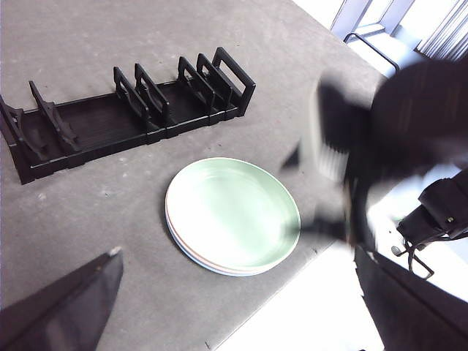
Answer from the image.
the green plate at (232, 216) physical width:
211 mm
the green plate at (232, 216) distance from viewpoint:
519 mm
